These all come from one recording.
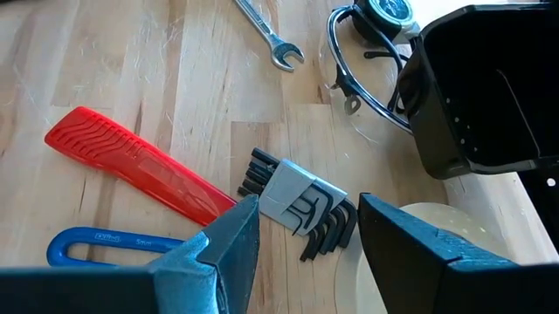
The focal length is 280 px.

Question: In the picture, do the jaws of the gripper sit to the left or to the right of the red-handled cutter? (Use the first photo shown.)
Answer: right

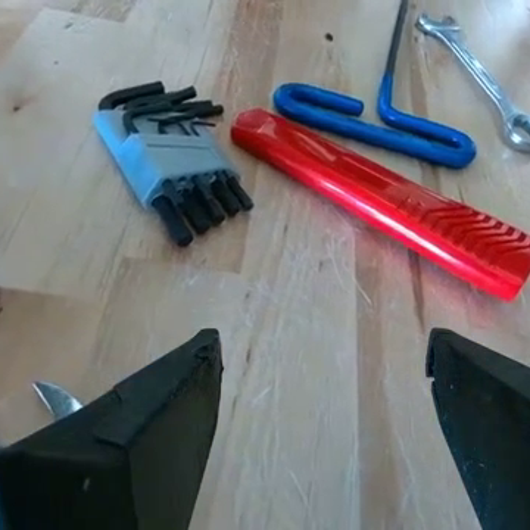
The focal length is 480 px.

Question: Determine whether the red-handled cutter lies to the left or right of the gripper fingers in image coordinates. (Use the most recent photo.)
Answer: right

